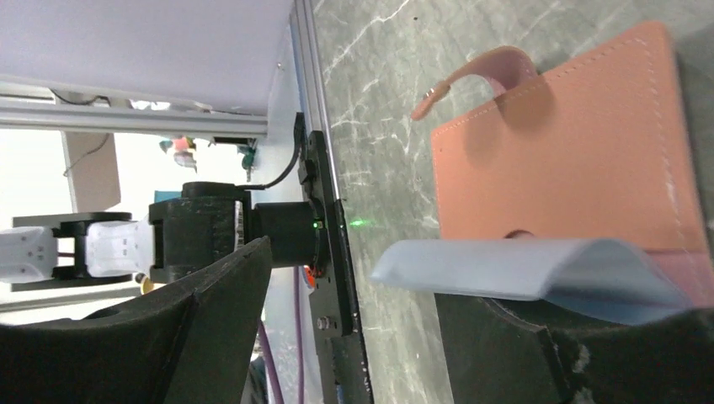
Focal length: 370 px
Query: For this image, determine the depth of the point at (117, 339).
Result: 5.7 cm or so.
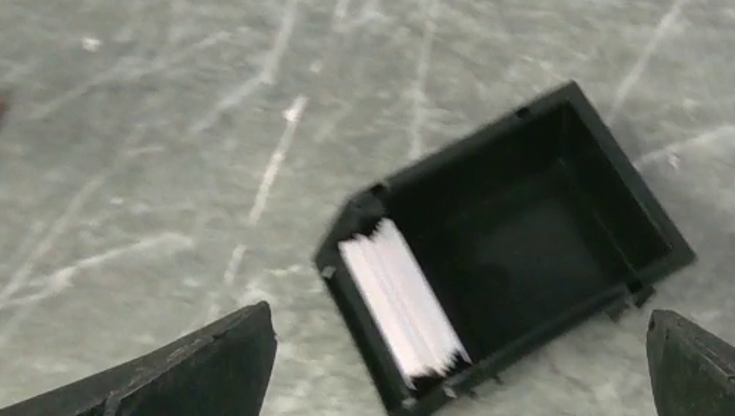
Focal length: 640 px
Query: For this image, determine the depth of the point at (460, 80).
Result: 44.8 cm or so.
